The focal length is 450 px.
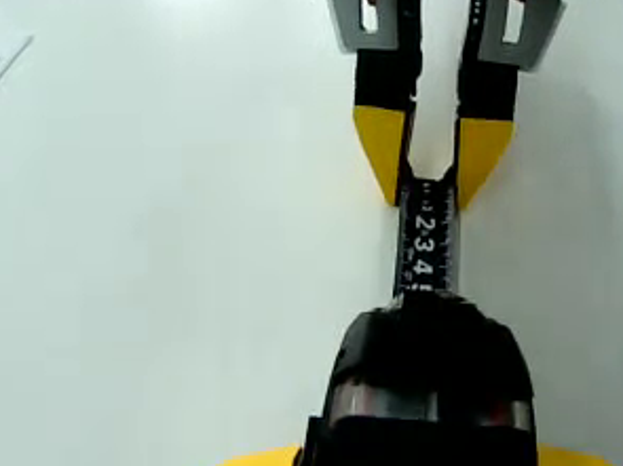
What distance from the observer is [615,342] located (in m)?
0.148

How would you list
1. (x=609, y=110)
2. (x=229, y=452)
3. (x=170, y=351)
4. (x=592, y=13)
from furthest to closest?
1. (x=592, y=13)
2. (x=609, y=110)
3. (x=170, y=351)
4. (x=229, y=452)

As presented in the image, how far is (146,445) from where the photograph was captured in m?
0.152

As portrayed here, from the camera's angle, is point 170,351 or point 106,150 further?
point 106,150

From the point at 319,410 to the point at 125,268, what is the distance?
110 mm

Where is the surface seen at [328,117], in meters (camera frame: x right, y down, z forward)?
(0.007, -0.061, 0.232)

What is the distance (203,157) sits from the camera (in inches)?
8.94

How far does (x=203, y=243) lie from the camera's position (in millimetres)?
198

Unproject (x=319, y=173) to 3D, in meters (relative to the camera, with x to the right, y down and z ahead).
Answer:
(0.003, -0.028, 0.211)

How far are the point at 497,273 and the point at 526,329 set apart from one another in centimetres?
2.8

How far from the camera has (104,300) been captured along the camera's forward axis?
0.619 feet

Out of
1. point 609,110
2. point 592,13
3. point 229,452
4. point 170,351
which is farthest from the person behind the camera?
point 592,13

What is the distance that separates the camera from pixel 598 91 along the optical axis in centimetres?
23.1

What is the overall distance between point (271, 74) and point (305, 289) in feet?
0.469

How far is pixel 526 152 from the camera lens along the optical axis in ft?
0.679

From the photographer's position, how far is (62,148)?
250 millimetres

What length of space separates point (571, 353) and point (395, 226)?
3.61 inches

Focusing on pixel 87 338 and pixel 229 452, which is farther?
pixel 87 338

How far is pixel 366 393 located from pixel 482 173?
0.390 feet

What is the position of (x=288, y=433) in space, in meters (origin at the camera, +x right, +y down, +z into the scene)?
(-0.011, 0.071, 0.150)

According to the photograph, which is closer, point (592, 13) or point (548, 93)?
point (548, 93)

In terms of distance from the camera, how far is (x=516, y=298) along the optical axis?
0.543 ft

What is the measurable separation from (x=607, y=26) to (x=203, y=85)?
12.19 inches
